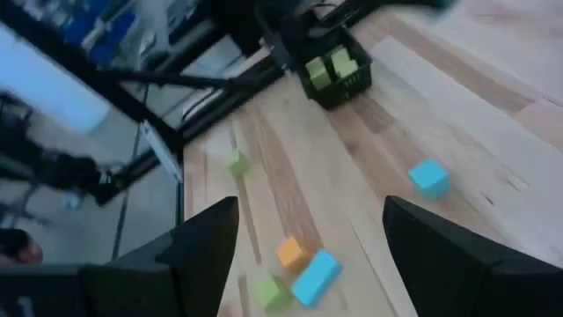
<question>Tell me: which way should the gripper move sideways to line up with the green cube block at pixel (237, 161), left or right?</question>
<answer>left</answer>
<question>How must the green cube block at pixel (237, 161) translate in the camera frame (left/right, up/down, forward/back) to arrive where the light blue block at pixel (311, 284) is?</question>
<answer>right: 11.3 centimeters, down: 13.9 centimeters, back: 17.8 centimeters</answer>
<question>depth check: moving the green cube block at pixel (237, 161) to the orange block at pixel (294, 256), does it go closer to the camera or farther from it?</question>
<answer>closer</answer>
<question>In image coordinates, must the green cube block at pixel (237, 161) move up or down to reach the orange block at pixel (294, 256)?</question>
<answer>down</answer>
